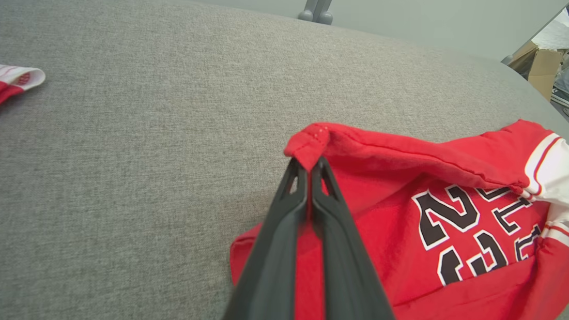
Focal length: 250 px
What's the z-distance of the numbers at [465, 217] from the camera? Use centimeters. Return JSON. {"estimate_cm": 20.3}
Relative to the camera, is pixel [492, 171] farther off than pixel [186, 285]? Return JSON. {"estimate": true}
Let me know the depth of pixel [460, 179]. Use centimeters. Return JSON. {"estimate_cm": 19.9}
Which is closer to the camera if you compare pixel [87, 3] and pixel [203, 154]? Return JSON. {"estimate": "pixel [203, 154]"}
